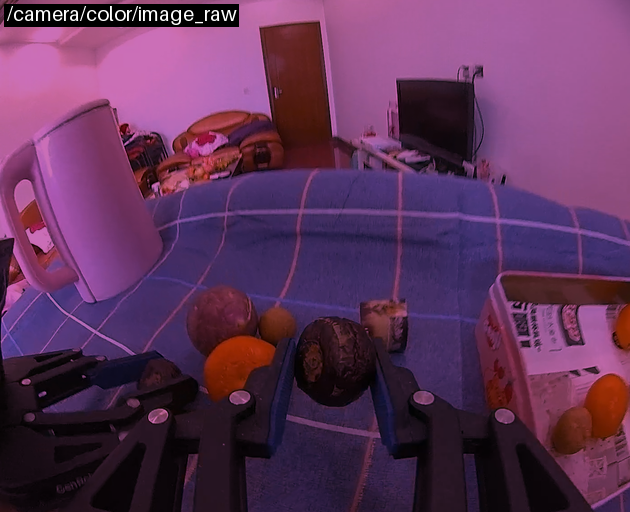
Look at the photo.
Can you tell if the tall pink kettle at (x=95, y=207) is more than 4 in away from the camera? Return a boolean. true
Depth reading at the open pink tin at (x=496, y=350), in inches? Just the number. 5
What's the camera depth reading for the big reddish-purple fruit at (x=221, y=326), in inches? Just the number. 6
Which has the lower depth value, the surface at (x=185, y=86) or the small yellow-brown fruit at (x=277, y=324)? small yellow-brown fruit at (x=277, y=324)
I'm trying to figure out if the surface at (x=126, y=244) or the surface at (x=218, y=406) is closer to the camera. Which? surface at (x=218, y=406)
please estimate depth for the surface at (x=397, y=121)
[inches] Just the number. 75
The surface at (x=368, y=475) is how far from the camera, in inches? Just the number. 4
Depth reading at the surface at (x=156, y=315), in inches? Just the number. 9
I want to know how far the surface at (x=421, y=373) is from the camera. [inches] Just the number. 6
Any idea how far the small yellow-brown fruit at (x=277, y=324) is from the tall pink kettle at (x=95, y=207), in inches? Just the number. 9
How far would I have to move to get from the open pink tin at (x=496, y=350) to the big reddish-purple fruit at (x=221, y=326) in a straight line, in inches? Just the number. 6
